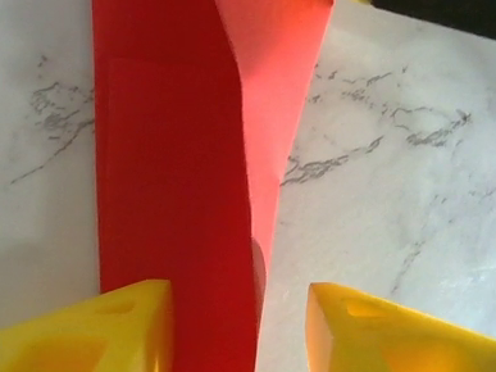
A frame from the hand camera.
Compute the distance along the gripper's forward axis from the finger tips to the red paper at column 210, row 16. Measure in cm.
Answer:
about 3.6 cm
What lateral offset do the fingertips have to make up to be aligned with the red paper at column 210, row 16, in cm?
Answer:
0.7 cm left
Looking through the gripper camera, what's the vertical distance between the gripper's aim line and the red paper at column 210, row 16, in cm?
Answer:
4.6 cm up
